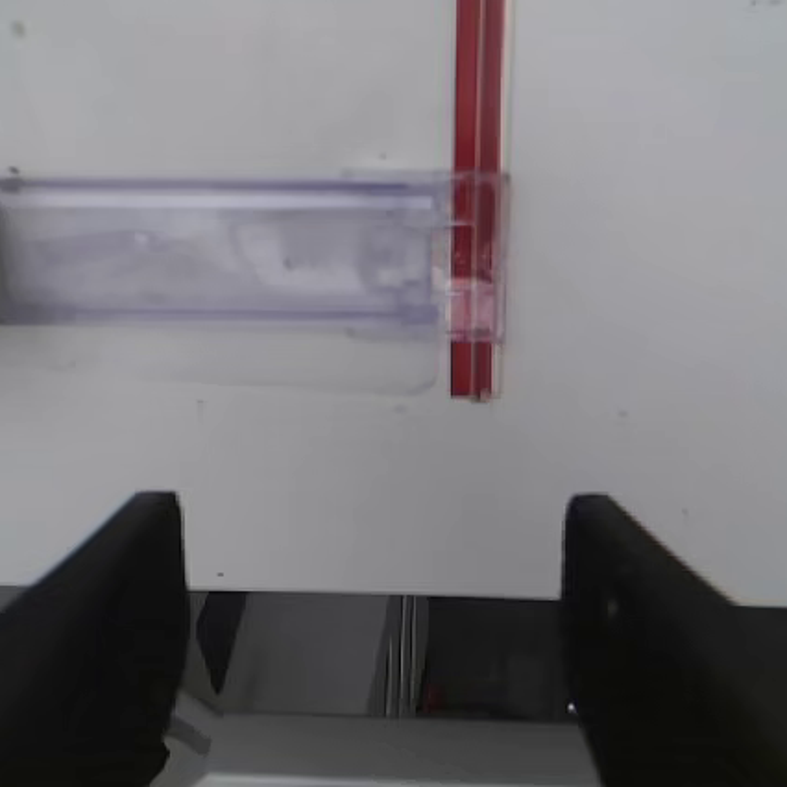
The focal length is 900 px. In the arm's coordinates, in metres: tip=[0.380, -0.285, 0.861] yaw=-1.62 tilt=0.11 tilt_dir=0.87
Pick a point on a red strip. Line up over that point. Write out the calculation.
Red strip: pixel (479, 141)
Spot straight below the gripper: (408, 327)
Offset right in the image ≈ 0.014 m
Offset up in the image ≈ 0.044 m
Image right, in the arm's axes = (cos(yaw), sin(yaw)) = (cos(-1.62), sin(-1.62)) = (-0.049, -0.999)
Image up, in the arm's axes = (-sin(yaw), cos(yaw)) = (0.999, -0.049)
Move = offset right × image right + offset up × image up = 0.014 × (-0.049, -0.999) + 0.044 × (0.999, -0.049) = (0.043, -0.016) m
Goal = tip + move = (0.380, -0.285) + (0.043, -0.016) = (0.423, -0.301) m
Length of the move = √(0.043² + (-0.016)²) = 0.046 m
Lined up before the move (within 0.02 m)? 0.046 ≥ 0.02, so no
